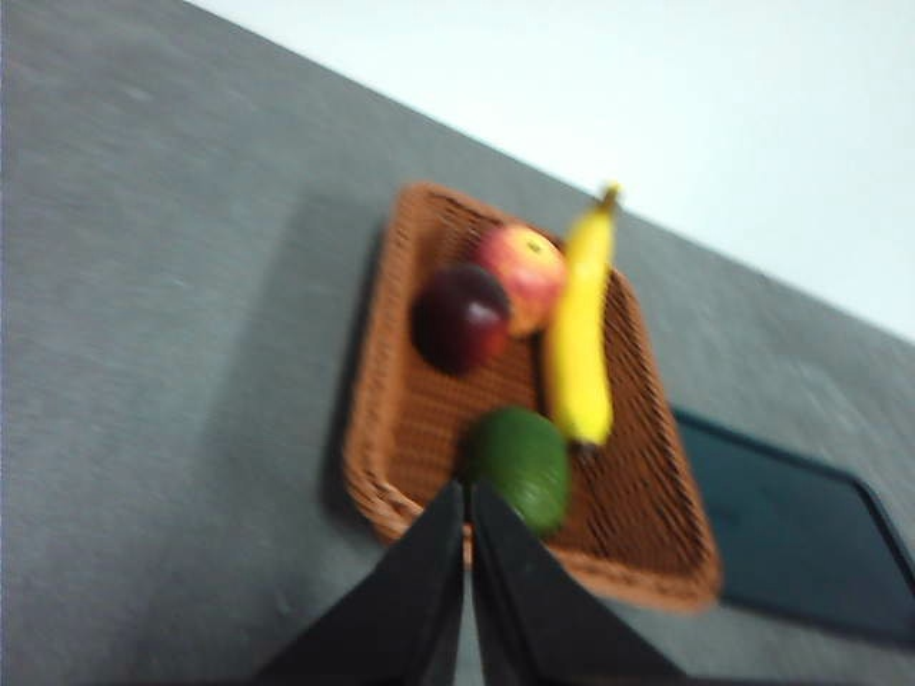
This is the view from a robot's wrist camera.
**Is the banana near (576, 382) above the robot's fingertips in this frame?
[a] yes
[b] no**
a

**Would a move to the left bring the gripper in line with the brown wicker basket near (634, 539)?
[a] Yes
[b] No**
b

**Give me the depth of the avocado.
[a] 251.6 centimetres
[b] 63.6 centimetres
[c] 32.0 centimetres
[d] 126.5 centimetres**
c

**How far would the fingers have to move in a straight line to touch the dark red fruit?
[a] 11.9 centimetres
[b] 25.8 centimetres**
b

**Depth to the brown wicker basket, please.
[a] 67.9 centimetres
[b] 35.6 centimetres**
b

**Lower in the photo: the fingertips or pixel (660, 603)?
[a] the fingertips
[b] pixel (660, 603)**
b

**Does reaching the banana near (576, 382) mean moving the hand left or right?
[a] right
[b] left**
a

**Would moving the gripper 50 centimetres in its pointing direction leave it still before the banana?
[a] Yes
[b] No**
b

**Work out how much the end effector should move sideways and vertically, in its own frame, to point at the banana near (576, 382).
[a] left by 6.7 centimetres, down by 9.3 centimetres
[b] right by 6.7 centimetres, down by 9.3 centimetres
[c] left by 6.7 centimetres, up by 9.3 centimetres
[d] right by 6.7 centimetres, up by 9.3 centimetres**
b

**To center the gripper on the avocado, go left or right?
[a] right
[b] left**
a

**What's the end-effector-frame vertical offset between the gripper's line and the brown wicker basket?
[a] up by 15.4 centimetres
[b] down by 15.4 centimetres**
b

